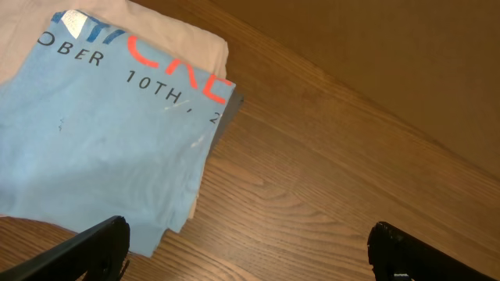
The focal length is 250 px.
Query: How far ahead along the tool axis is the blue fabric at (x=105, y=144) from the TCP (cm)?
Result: 16.6
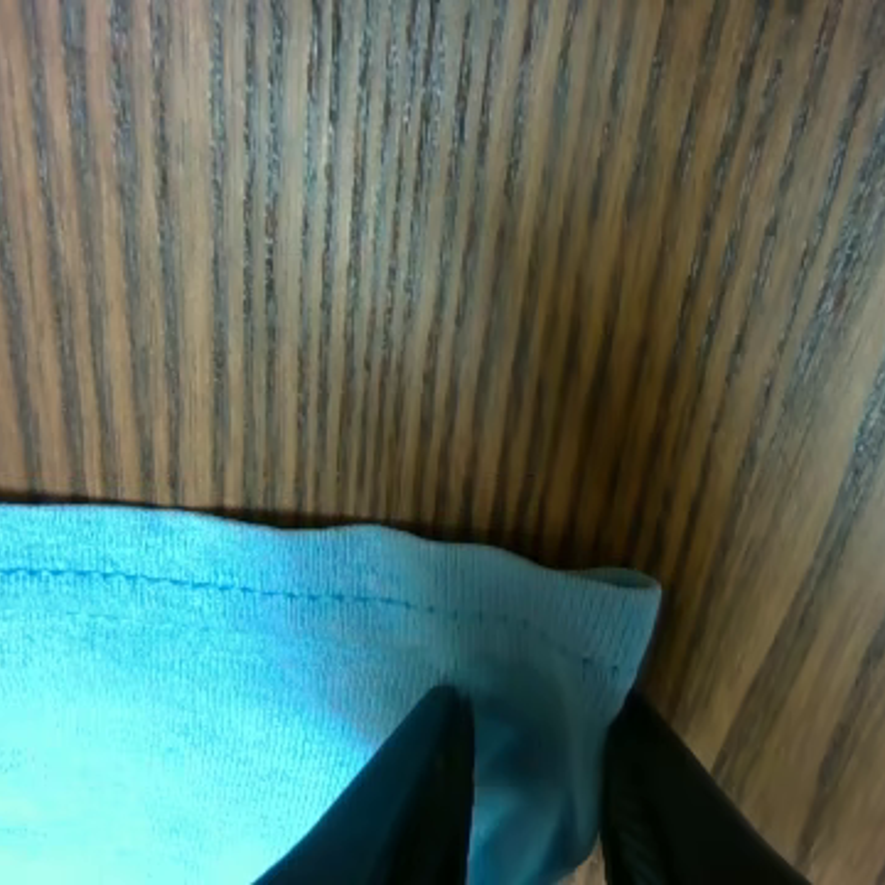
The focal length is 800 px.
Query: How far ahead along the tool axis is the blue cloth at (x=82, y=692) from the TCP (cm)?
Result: 0.8
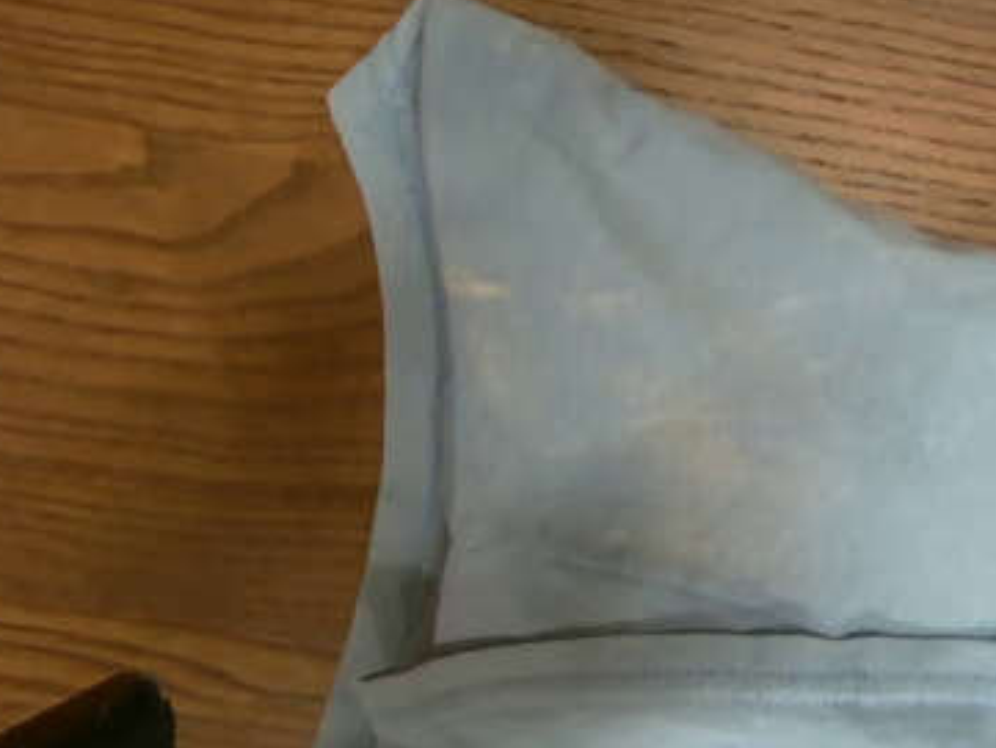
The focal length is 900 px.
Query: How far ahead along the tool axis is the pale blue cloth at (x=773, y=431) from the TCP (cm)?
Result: 12.1
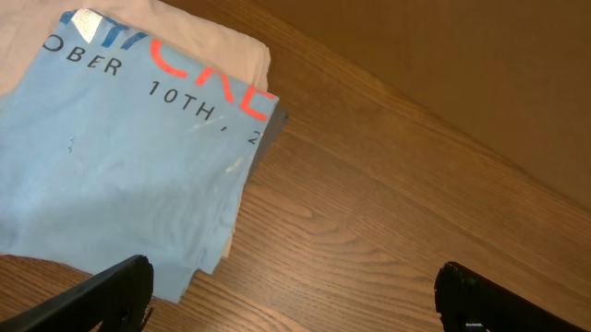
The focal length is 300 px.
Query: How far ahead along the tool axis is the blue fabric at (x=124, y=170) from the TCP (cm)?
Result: 16.4
